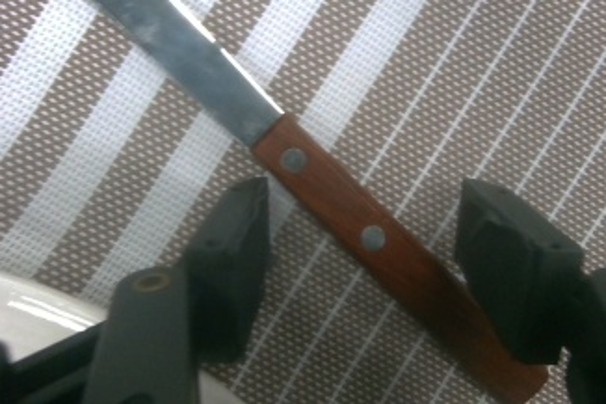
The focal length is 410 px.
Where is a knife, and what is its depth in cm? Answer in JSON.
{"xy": [342, 209], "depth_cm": 10.5}
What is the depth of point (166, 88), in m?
0.109
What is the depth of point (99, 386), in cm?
4.5
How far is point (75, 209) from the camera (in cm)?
10.8
